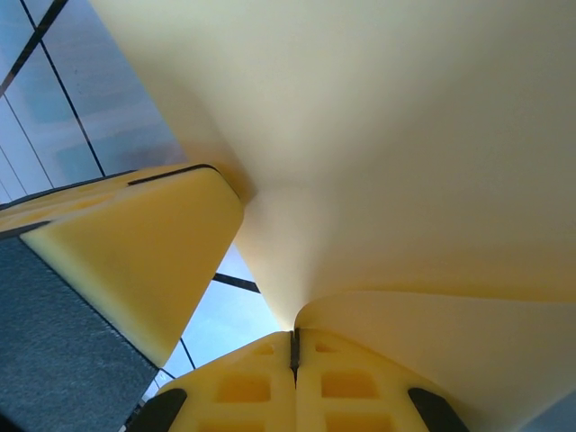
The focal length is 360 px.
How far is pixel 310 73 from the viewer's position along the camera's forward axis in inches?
2.52

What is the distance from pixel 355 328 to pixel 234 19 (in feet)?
0.227

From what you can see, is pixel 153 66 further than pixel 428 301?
Yes

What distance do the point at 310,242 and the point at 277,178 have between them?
0.055ft

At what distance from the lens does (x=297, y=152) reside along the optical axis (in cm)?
7.4

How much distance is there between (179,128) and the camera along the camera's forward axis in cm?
10.0

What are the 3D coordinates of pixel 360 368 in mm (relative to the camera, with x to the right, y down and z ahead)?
(14, 29, 70)

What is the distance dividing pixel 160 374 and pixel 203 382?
0.225m

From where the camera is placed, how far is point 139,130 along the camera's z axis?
11.7cm

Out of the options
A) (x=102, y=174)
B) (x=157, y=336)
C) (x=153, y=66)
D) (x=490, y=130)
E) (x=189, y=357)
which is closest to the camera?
(x=490, y=130)

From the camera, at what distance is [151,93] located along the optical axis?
10.1 centimetres

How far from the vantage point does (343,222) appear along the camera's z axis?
7.4 cm

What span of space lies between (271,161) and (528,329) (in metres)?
0.057

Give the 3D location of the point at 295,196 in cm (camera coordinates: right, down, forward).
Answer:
(0.2, -0.5, 8.1)

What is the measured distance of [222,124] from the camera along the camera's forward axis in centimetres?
8.6

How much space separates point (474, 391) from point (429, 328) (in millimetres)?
13

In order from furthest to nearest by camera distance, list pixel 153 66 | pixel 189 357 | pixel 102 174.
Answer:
pixel 189 357, pixel 102 174, pixel 153 66

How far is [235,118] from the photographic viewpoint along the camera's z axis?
82 millimetres

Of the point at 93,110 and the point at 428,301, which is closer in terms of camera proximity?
the point at 428,301

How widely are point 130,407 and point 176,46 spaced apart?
0.267 feet

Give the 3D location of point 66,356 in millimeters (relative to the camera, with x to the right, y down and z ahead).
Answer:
(-43, 26, 68)

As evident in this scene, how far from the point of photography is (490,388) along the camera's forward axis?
0.197 feet

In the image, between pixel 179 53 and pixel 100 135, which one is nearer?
pixel 179 53
